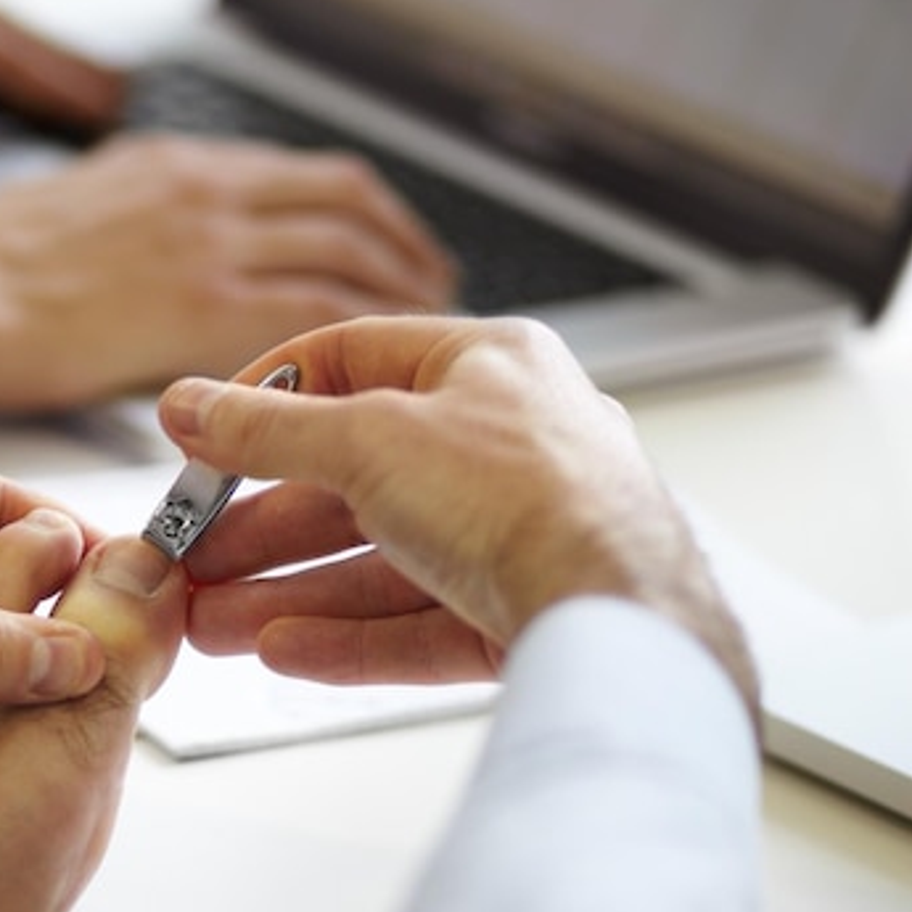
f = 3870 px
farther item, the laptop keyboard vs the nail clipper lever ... the laptop keyboard
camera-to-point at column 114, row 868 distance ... 1039 mm
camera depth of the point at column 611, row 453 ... 984 mm
